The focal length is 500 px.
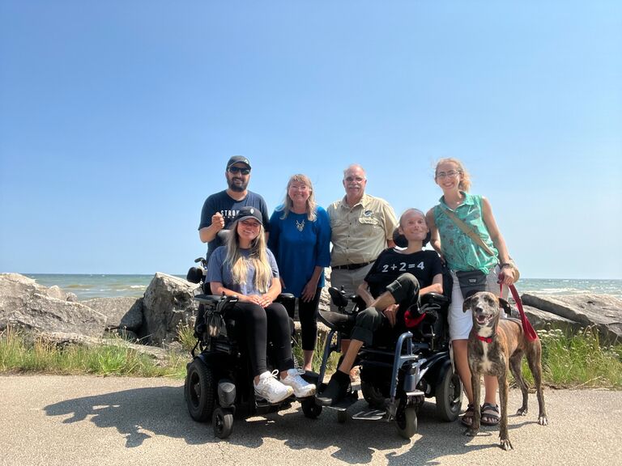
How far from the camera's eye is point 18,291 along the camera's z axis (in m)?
8.19

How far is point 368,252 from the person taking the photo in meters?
5.05

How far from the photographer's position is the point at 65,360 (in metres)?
5.52

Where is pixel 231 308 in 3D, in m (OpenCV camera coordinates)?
(-0.60, 0.57, 3.73)

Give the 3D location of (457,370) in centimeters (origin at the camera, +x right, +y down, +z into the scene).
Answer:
(115, 108, 389)

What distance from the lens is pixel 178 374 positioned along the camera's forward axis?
5.49 m

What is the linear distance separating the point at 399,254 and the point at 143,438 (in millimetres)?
2433

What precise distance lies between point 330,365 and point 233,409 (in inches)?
91.7

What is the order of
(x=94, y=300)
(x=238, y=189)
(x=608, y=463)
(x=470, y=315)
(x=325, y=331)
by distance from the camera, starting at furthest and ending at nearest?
(x=94, y=300), (x=325, y=331), (x=238, y=189), (x=470, y=315), (x=608, y=463)

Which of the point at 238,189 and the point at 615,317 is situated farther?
the point at 615,317

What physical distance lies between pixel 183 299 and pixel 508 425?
5.32 metres

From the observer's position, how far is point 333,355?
5941 millimetres

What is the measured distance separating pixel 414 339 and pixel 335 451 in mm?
1054

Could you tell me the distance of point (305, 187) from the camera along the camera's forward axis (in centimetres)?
490

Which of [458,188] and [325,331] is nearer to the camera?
[458,188]

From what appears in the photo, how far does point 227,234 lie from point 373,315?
1.59 m

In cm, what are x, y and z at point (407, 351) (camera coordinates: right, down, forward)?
(70, 86, 361)

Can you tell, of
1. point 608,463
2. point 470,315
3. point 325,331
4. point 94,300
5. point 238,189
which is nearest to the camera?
point 608,463

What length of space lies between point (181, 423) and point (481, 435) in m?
2.22

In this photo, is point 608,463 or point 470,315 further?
point 470,315

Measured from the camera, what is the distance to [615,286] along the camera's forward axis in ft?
153

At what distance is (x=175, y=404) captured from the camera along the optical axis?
4.33m

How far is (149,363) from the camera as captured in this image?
568cm
